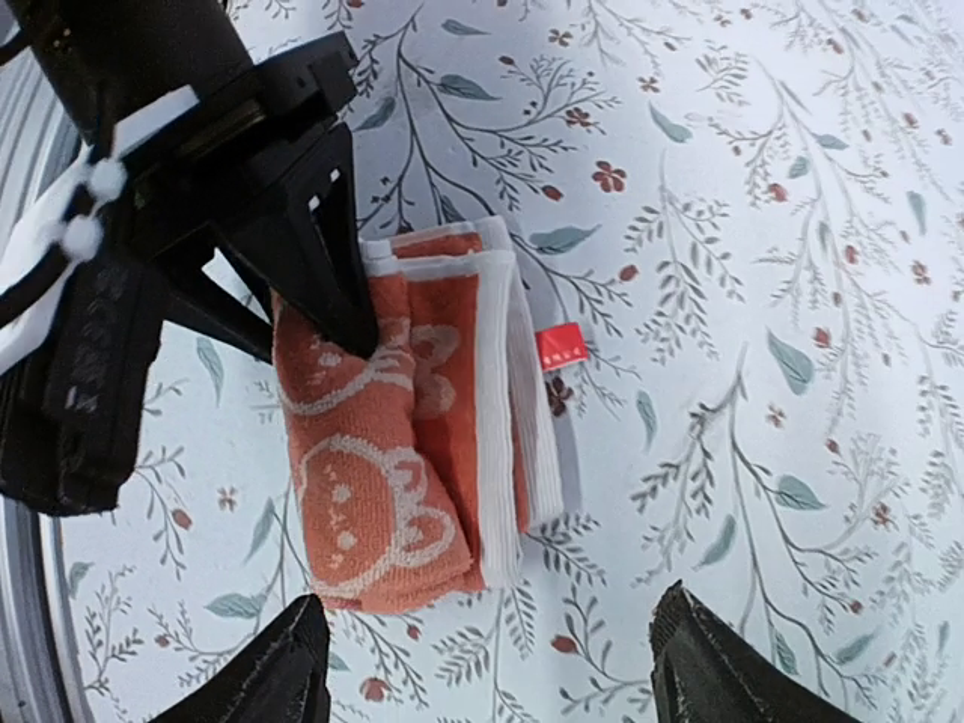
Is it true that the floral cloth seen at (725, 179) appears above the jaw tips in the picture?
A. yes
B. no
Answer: A.
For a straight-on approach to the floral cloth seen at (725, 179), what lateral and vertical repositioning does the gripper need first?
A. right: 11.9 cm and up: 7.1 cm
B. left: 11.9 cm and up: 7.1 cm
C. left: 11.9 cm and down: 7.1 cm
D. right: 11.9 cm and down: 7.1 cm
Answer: A.
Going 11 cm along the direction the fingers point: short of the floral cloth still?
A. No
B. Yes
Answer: B.
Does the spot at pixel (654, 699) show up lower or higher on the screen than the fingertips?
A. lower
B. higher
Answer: A.
